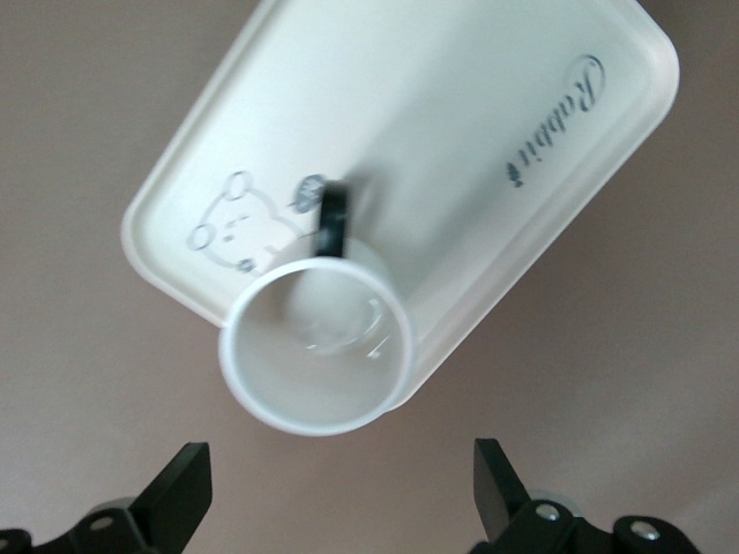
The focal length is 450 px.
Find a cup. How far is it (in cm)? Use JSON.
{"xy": [316, 345], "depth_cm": 30.6}
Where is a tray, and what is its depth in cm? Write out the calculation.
Pixel: (476, 120)
Edge pixels: (237, 38), (547, 245)
Size in the image = sqrt((547 - 237)^2 + (245 - 38)^2) = 373 px
True size: about 23.0 cm
Distance from the camera = focal length * true size / size in the image = 450 * 23.0 / 373 = 27.7 cm
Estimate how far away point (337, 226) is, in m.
0.219
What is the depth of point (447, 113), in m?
0.272
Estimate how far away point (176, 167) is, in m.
0.273
